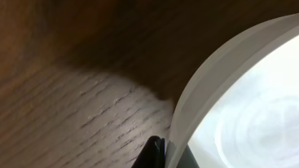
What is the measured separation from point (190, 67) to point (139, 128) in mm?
36

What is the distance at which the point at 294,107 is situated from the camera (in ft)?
0.363

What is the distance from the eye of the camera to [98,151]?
12.7cm

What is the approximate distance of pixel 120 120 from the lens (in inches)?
4.71

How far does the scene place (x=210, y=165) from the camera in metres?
0.122

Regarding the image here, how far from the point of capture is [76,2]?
10.0 cm

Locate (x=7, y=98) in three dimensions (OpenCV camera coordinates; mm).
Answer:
(-61, 6, 118)

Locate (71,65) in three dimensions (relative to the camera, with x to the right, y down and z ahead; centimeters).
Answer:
(-3.2, -0.8, 11.0)

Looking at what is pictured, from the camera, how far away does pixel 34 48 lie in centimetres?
10.8

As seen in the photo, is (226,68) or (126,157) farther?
(126,157)

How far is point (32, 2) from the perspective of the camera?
0.101m

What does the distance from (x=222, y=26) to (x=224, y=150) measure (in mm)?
56

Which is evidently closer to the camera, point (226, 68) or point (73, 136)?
point (226, 68)

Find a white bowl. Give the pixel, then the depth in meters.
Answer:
[296, 103], 0.110 meters

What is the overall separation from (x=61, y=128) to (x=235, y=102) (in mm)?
77

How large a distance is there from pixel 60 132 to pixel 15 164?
1.17 inches

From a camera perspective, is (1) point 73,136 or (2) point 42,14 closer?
(2) point 42,14

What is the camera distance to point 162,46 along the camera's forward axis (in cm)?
10.5
